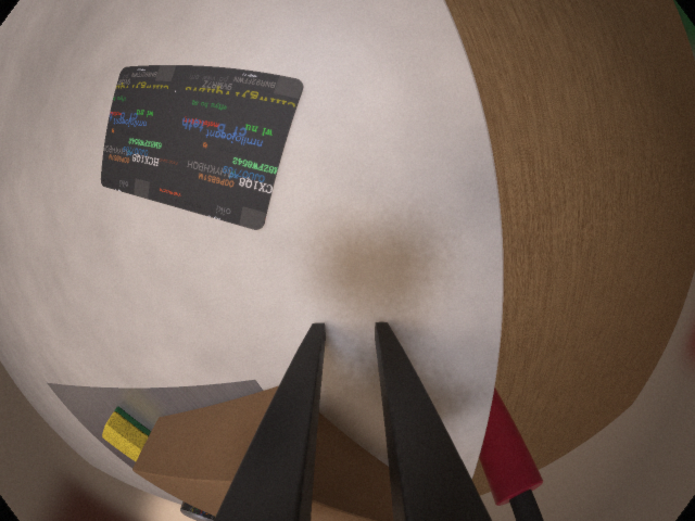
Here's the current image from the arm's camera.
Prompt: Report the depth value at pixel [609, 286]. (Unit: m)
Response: It's 1.059 m away.

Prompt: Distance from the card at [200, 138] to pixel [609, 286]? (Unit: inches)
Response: Roughly 78.9 in in a straight line.

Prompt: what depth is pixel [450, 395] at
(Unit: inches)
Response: Estimated at 4.9 in.

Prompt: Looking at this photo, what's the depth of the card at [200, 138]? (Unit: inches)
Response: The card at [200, 138] sits about 2.9 in away.

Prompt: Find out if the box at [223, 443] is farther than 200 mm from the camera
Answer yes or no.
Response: no

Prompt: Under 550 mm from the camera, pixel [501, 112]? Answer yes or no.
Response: no

